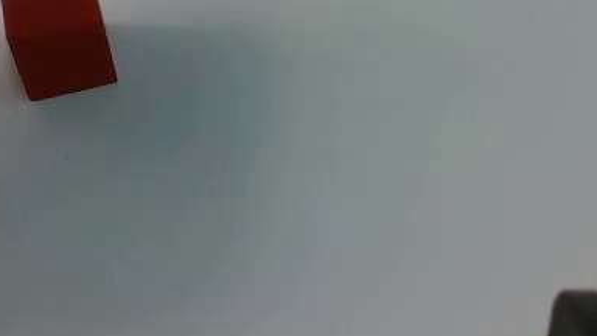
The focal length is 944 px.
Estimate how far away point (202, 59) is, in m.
0.526
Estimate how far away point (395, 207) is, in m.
0.450
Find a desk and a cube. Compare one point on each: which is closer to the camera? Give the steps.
Desk: at (411, 13), depth ≈ 54.2 cm
Cube: at (56, 28), depth ≈ 48.0 cm
Compare the depths: 48.0 < 54.2
Closer: cube
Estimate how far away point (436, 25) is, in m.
0.534
